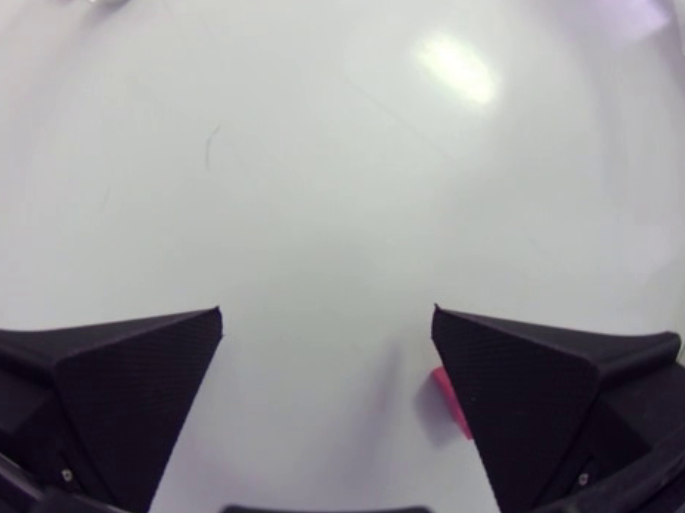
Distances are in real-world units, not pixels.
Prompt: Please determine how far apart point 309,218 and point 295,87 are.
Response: 62 millimetres

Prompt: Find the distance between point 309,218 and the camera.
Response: 138 millimetres

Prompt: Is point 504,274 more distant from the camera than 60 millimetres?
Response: yes

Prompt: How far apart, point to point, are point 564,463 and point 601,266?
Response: 140 millimetres

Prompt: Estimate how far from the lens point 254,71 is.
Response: 139 millimetres

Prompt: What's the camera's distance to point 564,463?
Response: 44 millimetres

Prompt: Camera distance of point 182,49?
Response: 139 millimetres

